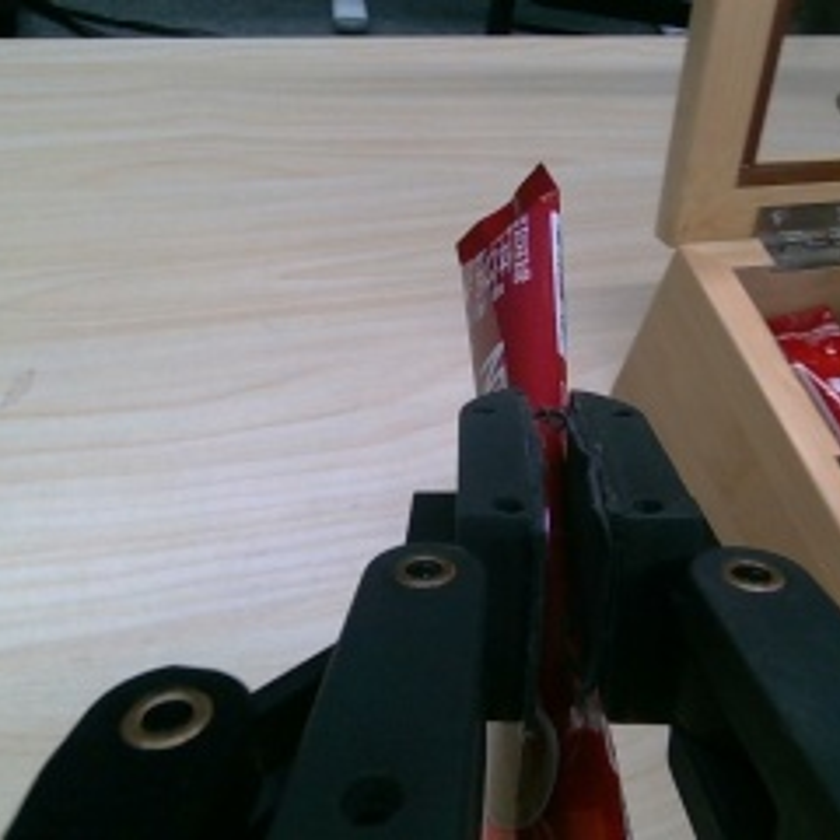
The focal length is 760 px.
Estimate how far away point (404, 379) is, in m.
0.28
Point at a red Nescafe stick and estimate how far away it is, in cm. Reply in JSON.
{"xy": [561, 803], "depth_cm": 8.8}
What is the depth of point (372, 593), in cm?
6.8
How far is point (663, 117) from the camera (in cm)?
40.5
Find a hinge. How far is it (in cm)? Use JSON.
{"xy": [810, 236], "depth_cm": 23.9}
